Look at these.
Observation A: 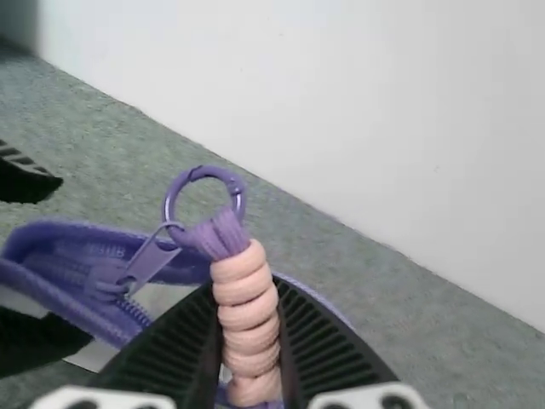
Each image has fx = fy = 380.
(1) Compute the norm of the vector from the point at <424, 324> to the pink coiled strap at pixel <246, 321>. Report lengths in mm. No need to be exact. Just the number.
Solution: 407
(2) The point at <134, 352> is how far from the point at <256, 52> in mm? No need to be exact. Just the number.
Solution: 432
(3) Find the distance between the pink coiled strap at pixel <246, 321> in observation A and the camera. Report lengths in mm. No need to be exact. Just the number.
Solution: 98
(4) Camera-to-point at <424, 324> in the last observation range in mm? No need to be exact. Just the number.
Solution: 448
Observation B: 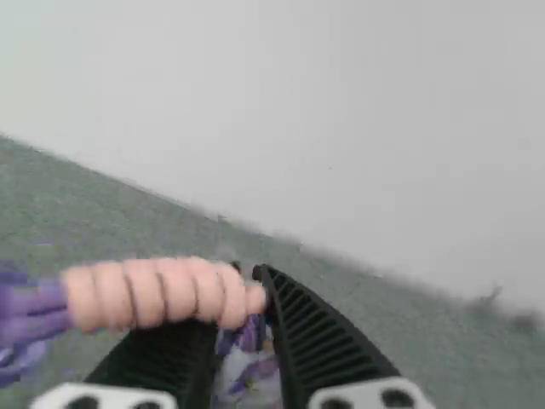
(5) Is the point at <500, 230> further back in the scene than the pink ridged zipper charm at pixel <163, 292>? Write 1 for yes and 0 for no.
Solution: 1
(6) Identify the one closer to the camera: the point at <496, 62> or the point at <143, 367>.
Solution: point at <143, 367>
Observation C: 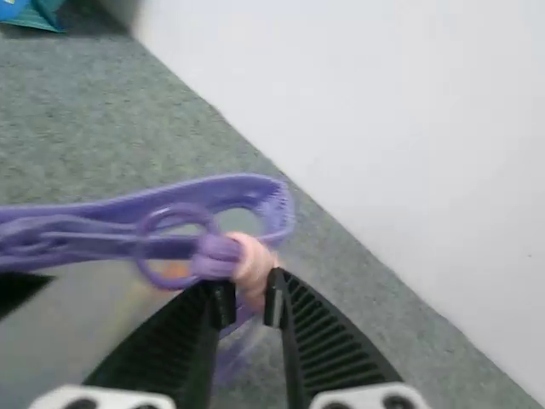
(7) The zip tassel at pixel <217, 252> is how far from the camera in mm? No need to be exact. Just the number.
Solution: 115
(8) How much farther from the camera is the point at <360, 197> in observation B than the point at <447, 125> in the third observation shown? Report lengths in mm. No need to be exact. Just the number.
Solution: 97
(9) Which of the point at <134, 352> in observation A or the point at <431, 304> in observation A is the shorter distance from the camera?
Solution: point at <134, 352> in observation A
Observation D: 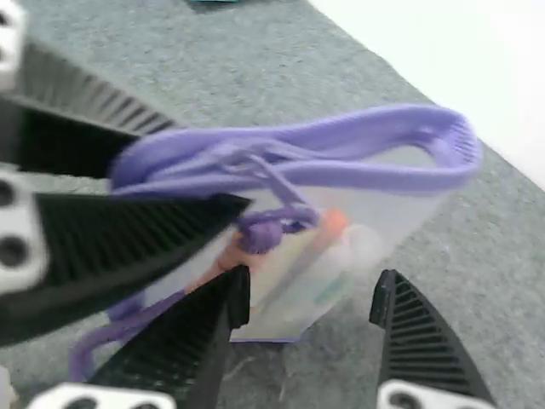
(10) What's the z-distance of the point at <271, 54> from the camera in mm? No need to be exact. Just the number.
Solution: 467
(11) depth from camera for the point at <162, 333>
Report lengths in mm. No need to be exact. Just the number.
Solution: 95
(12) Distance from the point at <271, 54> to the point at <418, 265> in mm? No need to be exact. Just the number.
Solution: 299
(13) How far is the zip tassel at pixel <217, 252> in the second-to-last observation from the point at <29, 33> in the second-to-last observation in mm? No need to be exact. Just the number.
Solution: 485
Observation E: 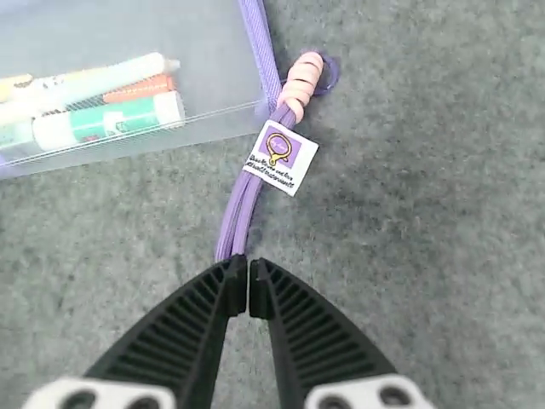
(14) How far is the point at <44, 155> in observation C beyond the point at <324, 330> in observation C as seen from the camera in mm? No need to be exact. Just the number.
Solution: 259
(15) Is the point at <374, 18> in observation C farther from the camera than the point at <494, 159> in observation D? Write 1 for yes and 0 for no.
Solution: 0
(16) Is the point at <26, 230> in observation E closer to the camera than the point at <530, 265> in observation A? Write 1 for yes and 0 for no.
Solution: 1
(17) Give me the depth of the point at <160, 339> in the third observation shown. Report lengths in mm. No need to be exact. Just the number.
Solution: 91
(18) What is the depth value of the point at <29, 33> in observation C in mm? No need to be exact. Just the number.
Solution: 450
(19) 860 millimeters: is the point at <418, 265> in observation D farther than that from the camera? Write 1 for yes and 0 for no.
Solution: 0
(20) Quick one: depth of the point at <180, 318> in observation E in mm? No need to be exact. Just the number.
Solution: 102
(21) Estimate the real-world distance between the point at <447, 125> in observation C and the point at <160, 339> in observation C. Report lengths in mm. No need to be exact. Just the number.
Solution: 362
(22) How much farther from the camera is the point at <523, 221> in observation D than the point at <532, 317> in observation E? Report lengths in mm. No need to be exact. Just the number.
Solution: 190
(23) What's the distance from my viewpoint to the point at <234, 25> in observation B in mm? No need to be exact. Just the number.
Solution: 368
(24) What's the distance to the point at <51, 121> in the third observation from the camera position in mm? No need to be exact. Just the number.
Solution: 384
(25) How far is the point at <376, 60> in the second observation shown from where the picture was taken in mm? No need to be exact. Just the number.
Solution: 383
